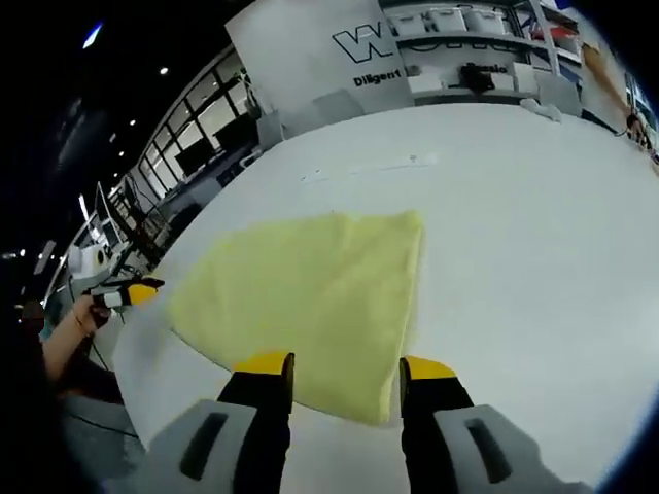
[request] In three-dimensional space, how far apart are the point at 461,206 and the point at 246,257? (in m) Reply in plain English.
[reply] Estimated: 0.298 m.
[request] Which lies at a shorter distance from the camera: the point at 515,297 or the point at 461,206? Reply in plain English.
[reply] The point at 515,297 is closer.
[request] Compute the norm of the vector from the point at 438,309 to the point at 201,272. (in m) Reply in plain English.
[reply] Roughly 0.373 m in a straight line.
[request] Camera distance of the point at 201,272? (in m) Reply in plain English.
[reply] The camera is 0.332 m from the point at 201,272.
[request] How far back is the point at 246,257 relative to the point at 438,309, as seen by the camera? (in m) Reply in plain English.
[reply] by 0.144 m
